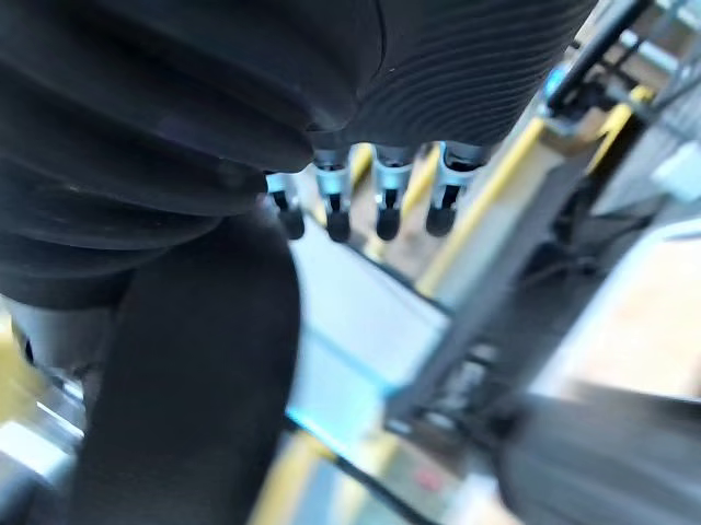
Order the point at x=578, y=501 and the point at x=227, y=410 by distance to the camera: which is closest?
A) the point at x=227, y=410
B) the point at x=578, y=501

A) the point at x=227, y=410

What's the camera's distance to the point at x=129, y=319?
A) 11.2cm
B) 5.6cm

A) 11.2cm

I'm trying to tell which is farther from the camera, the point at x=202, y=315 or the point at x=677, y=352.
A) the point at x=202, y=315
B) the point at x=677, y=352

B) the point at x=677, y=352

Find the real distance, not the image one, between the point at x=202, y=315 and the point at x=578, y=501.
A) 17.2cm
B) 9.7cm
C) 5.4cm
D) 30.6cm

D) 30.6cm

